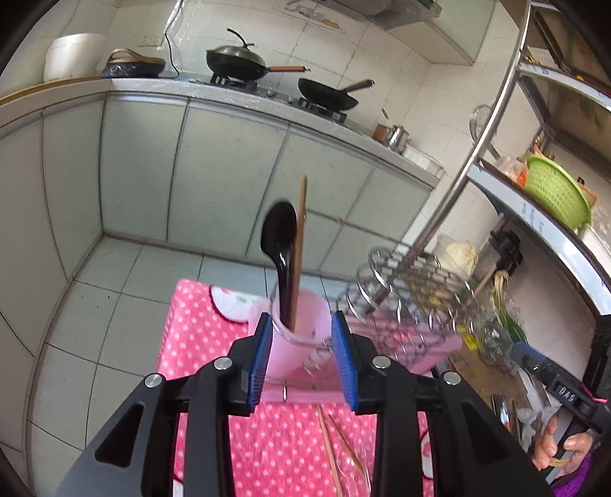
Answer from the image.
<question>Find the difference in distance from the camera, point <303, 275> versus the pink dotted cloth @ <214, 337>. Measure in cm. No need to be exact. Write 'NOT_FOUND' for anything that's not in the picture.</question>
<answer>98 cm.</answer>
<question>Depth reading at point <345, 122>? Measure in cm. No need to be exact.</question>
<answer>131 cm.</answer>
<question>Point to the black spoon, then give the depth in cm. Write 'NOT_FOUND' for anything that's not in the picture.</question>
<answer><281, 245>, 19 cm</answer>
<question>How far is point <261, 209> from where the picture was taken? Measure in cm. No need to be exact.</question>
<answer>100 cm.</answer>
